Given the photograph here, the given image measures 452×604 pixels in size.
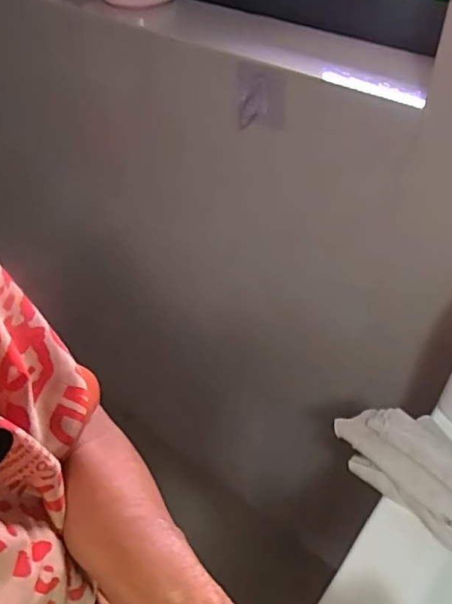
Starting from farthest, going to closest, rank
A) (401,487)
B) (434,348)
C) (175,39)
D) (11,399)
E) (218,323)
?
(218,323) → (434,348) → (175,39) → (401,487) → (11,399)

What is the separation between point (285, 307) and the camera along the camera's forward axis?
840 millimetres

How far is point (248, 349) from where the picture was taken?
3.045ft

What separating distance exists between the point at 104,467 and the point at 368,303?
0.490m

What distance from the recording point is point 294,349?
872 millimetres

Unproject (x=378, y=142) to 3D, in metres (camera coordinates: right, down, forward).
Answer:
(0.161, -0.169, 0.547)

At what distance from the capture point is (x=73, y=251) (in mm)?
1014

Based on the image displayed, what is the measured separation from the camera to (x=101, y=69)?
2.552ft

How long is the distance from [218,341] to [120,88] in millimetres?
450

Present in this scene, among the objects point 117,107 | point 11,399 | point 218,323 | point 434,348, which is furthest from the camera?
point 218,323

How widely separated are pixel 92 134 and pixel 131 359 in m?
0.436

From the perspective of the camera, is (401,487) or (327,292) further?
(327,292)

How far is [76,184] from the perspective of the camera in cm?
93.7

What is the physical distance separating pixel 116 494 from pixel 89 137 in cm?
68.5

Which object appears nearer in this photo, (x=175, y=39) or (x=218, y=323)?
(x=175, y=39)

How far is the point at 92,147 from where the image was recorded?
880mm

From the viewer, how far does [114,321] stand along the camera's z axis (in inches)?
40.92

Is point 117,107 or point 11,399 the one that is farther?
point 117,107

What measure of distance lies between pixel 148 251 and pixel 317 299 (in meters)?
0.321

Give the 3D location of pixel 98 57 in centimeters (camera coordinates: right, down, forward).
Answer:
(-18.6, -35.7, 76.9)

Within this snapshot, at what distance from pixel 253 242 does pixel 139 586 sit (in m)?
0.562

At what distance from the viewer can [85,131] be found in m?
0.865

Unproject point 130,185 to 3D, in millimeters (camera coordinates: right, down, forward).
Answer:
(-158, -194, 884)
